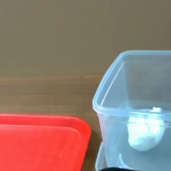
depth from camera for the point at (166, 90)
I need it in mm. A rough figure will do. Just the number.
445
What is the true 3D distance from the point at (73, 67) to the point at (85, 117) (mm)? A rough figure will do. Just the number.
197
Report the depth value at the point at (115, 9). I need it in mm. A rough figure will do. Just the number.
566
Length of the straight line joining the point at (132, 159) and the point at (115, 9) (mm)? A rough figure will do. Just the number.
339
what is distance between the point at (7, 47) and the point at (166, 90)
I need it in mm. A rough figure will do. Just the number.
380
Depth estimate for the point at (7, 47), please. I need it in mm. A rough figure will do. Just the number.
641
What's the distance from my viewpoint to the point at (132, 159) (mm)? A rough figure will do. Just the number.
327
Is the point at (91, 168) nearer than 830 mm to the camera or not? Answer yes or no.
Yes
